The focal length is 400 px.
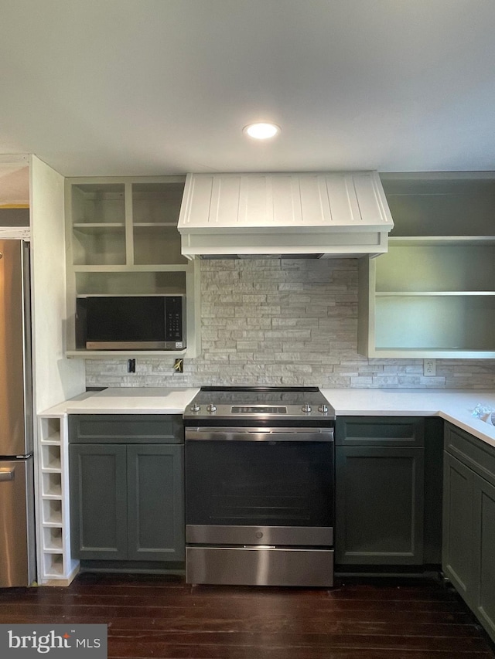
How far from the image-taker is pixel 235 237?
220cm

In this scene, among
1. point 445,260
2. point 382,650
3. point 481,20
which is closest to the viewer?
point 481,20

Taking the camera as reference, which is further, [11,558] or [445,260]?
[445,260]

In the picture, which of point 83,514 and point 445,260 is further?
point 445,260

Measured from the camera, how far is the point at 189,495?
216 cm

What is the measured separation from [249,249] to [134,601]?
1.91m

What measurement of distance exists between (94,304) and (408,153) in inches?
75.5

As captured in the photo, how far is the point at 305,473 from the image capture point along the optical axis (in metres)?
2.14

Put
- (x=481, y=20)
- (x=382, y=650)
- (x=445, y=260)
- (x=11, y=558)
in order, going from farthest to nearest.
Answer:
(x=445, y=260)
(x=11, y=558)
(x=382, y=650)
(x=481, y=20)

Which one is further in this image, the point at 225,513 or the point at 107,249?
the point at 107,249

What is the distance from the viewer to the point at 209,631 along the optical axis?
1821 mm

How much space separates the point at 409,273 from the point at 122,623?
101 inches

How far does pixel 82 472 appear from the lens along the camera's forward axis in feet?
7.23

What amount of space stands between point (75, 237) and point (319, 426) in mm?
1863

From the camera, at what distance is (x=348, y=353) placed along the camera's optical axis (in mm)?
2715

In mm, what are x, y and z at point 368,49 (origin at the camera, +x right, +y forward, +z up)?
(384, 1277, 889)

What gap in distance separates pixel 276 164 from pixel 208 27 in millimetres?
1126

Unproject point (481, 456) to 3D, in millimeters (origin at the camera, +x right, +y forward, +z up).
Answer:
(1009, 1734, -547)

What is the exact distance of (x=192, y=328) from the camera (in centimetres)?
254

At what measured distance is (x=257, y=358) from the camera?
273 centimetres

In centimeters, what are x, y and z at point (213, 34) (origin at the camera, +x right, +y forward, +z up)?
(-10, 120, 88)

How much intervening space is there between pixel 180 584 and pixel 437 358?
76.1 inches

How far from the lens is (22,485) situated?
6.92 feet
